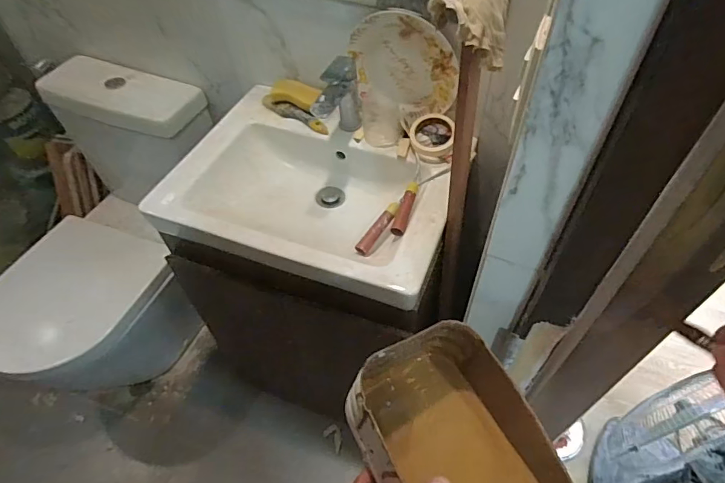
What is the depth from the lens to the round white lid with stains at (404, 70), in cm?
93.4
